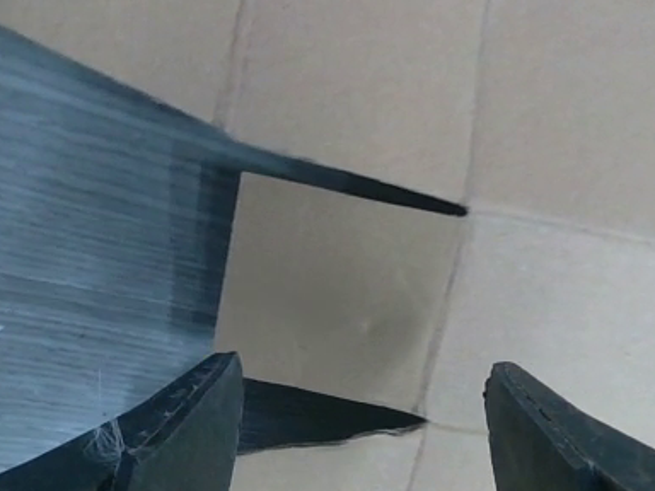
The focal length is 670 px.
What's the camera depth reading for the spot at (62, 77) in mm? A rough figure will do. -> 172 mm
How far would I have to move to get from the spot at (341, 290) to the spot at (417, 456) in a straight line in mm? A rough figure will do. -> 54 mm
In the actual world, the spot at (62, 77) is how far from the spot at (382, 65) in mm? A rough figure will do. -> 83 mm
